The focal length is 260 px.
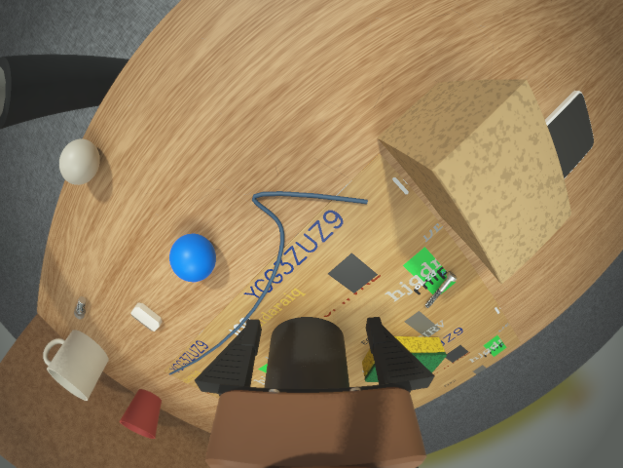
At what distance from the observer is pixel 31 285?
1.100 metres

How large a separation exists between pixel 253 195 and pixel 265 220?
2.4 centimetres

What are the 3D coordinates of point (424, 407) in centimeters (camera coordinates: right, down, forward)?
(94.1, 143.4, 167.6)

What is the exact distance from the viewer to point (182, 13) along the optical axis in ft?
0.403

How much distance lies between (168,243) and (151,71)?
0.490 feet

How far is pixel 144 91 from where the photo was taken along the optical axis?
15.0cm

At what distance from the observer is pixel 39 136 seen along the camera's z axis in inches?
25.72

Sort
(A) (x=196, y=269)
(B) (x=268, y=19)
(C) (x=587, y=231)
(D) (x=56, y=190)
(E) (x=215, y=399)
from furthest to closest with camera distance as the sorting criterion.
(D) (x=56, y=190), (E) (x=215, y=399), (C) (x=587, y=231), (A) (x=196, y=269), (B) (x=268, y=19)

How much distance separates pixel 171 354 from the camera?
0.985 ft

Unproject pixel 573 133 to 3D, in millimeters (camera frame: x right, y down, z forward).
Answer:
(259, -100, 147)

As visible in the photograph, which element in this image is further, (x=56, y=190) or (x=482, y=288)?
(x=56, y=190)

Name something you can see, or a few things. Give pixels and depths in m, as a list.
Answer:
- bolt (441, 288): 0.229 m
- plug (146, 317): 0.250 m
- ball (193, 257): 0.179 m
- mug (307, 355): 0.211 m
- box (485, 167): 0.089 m

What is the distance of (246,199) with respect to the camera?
0.195m

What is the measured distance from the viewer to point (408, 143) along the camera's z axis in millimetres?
124

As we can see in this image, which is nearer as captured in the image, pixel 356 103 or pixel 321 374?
pixel 356 103

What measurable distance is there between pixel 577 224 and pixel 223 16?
0.430 metres

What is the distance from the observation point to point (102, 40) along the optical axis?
52.2cm

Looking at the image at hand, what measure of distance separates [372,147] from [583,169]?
0.874 feet
